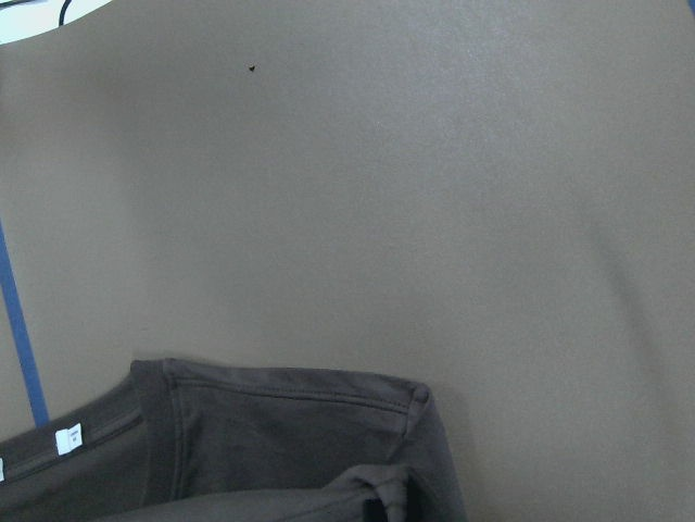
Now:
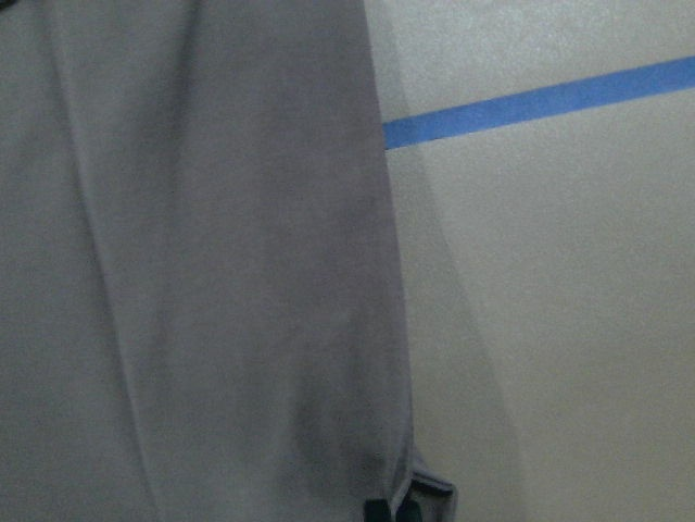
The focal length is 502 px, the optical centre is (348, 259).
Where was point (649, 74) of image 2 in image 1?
out of view
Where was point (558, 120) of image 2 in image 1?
out of view
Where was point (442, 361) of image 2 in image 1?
out of view
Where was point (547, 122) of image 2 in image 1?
out of view
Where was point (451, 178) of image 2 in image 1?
out of view
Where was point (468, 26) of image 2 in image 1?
out of view
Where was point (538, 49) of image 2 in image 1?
out of view
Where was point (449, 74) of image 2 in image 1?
out of view
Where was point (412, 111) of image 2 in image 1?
out of view
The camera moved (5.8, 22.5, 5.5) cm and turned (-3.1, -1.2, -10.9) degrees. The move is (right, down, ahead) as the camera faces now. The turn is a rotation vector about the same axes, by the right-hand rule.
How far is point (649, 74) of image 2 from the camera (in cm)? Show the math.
In image 1: out of view, so can't triangulate
Depth ≈ 16.2 cm
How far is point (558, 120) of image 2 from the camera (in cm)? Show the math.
In image 1: out of view, so can't triangulate
Depth ≈ 16.7 cm
